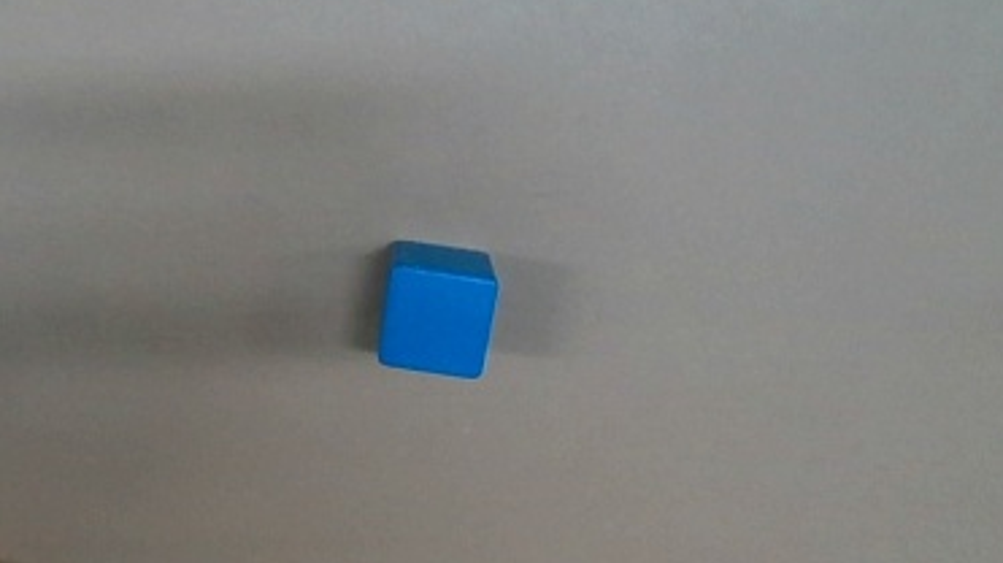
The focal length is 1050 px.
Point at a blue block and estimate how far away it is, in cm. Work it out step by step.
Pixel: (444, 288)
Edge pixels: (387, 302), (494, 318)
Apparent size = √((494 - 387)² + (318 - 302)²) = 108 px
Real size ≈ 5.0 cm
Distance from the camera = focal length × real size / apparent size = 1050 × 5.0 / 108 = 48.6 cm
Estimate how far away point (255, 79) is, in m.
0.499
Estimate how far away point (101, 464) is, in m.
0.562
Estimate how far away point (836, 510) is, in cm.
56.7
